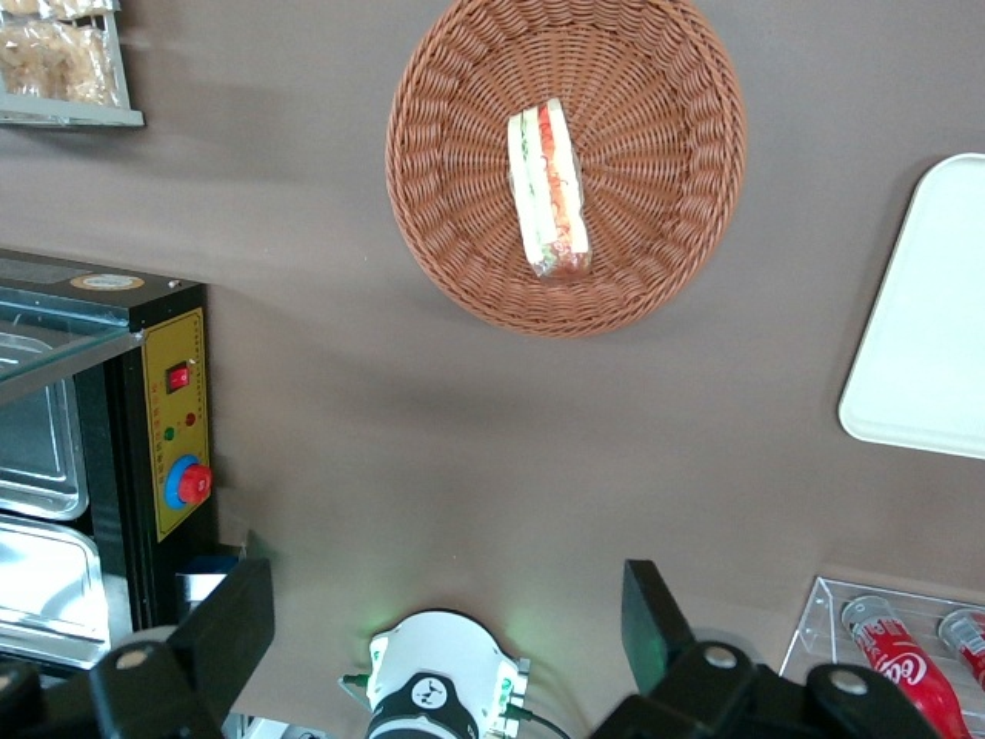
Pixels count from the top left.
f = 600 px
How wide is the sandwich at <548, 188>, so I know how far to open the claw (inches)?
2.1 in

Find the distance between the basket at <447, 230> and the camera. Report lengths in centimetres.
55.1 cm

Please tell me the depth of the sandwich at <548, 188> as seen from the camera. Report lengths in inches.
17.7 in

